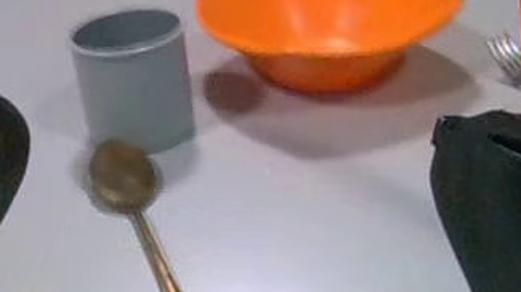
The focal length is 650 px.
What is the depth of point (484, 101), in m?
0.442
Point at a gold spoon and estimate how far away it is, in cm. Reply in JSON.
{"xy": [154, 267], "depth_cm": 34.5}
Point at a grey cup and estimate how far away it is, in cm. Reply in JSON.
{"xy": [130, 79], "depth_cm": 41.8}
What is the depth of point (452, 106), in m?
0.444
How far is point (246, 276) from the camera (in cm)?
33.3
